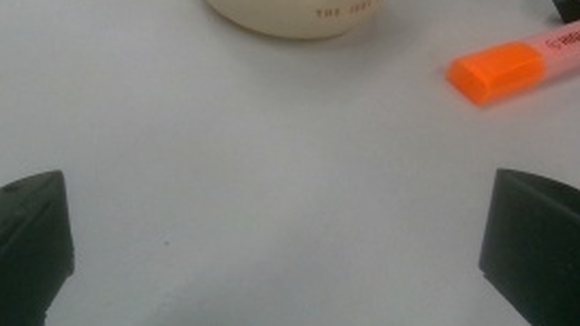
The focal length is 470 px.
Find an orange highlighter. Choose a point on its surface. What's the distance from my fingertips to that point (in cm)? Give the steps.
Where the fingertips would meet: at (271, 191), depth ~ 11.4 cm
Orange highlighter: at (506, 69), depth ~ 21.1 cm
Forward = object depth - fingertip depth = 21.1 - 11.4 = 9.7 cm
Right of the fingertips ~ 11.6 cm
Down from the fingertips ~ -4.9 cm
Straight-line distance = sqrt(forward**2 + right**2 + down**2) = sqrt(9.7**2 + 11.6**2 + (-4.9)**2) = 15.9 cm
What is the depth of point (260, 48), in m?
0.225
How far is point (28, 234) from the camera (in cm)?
7.7
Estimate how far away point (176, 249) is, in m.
0.153
